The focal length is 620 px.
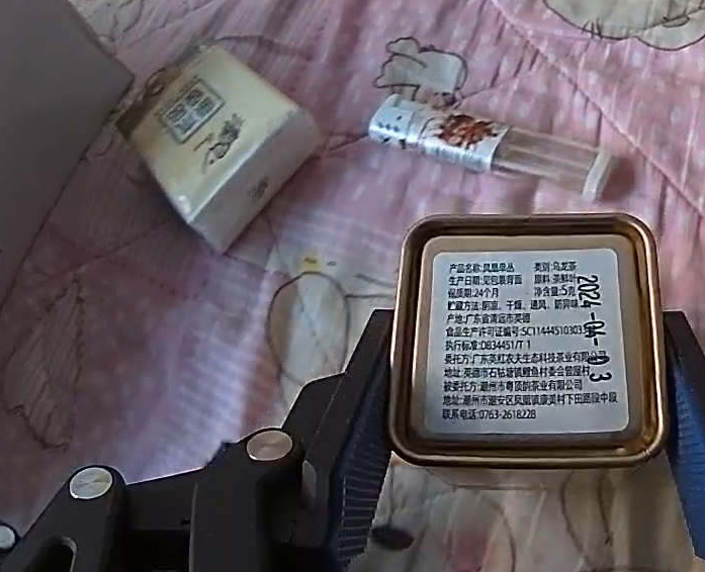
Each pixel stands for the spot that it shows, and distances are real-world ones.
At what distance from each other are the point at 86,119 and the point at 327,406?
0.237m

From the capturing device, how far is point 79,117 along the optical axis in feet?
0.892

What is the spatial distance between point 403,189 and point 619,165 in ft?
0.232

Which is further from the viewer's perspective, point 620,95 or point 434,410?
point 620,95

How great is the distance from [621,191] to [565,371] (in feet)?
0.316

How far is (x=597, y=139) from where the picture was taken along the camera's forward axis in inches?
7.14

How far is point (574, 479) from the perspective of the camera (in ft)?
0.500

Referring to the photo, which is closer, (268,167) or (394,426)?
(394,426)

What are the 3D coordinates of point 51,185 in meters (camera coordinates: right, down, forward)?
(-0.148, -0.040, 0.273)

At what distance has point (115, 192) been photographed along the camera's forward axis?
0.856ft

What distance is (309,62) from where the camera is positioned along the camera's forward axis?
242 millimetres

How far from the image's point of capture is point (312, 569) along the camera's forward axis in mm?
77

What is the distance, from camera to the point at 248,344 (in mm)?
206

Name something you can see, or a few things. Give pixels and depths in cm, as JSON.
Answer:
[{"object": "tissue pack", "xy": [218, 144], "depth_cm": 20.9}, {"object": "square gold tin", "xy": [532, 336], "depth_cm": 10.4}, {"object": "small tube", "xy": [492, 144], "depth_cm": 18.6}]

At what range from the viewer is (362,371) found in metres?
0.106

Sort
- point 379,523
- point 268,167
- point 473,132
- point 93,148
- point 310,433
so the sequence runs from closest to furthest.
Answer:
point 310,433, point 379,523, point 473,132, point 268,167, point 93,148

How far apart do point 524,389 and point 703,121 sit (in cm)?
12.6

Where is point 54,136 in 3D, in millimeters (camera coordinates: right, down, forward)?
(-144, -60, 265)
